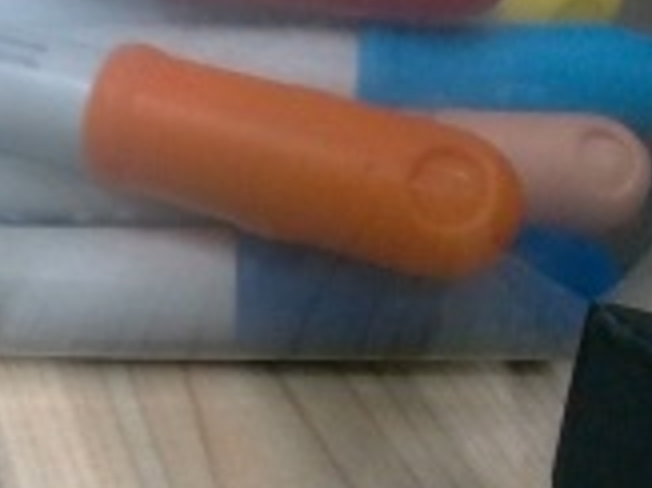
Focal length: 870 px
- Work out how far the point at (42, 454) is from the camera's viewpoint. Measure in inches. Just the number.
= 4.2
- Work out how far the point at (650, 442) is from the camera's viewpoint. Measure in inches. Just the number.
= 3.3
- Work out how far the point at (206, 298) is from the camera's viewpoint. Measure in inches. Just the number.
= 4.1
- Work out how far the point at (362, 322) is from the camera's viewpoint. Measure in inches. Just the number.
= 4.3
- Work out how far the point at (614, 34) is from the camera's viewpoint. Measure in inches. Just the number.
= 3.2
- Work out how far the point at (166, 454) is from the camera's viewpoint. Measure in inches. Just the number.
= 4.3
- Any idea how far the point at (650, 442) is from the point at (86, 482) in inches? Just the number.
= 2.5
